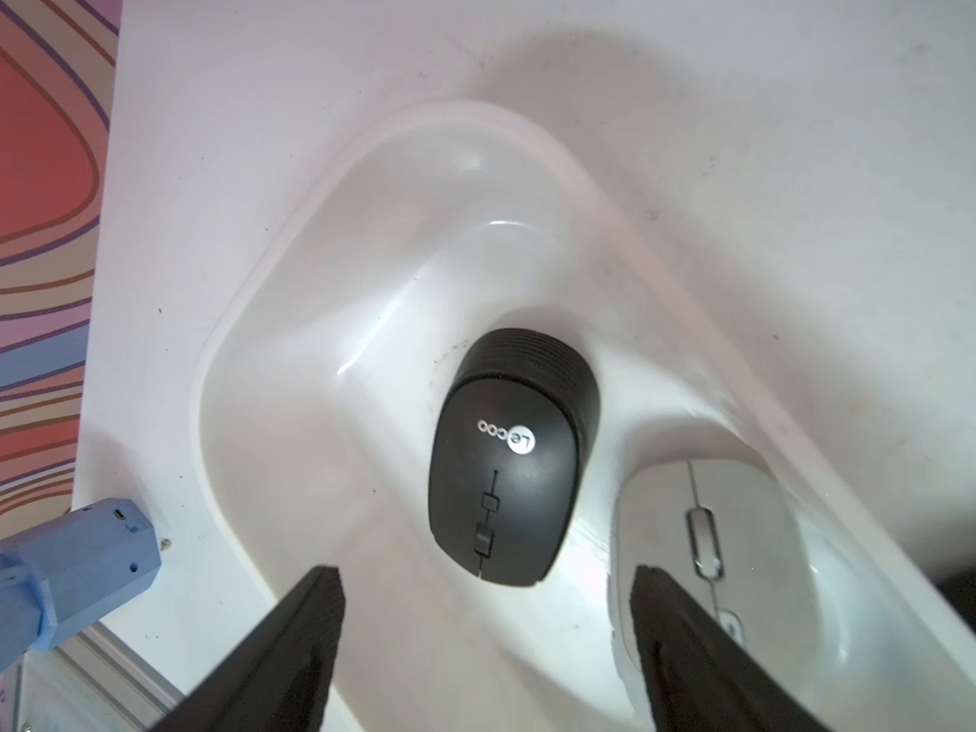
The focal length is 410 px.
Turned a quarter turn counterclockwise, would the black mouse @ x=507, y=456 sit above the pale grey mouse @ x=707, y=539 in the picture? no
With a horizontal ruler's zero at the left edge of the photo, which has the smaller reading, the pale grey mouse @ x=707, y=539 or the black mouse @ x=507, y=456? the black mouse
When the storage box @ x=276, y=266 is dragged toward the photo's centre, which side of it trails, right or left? left
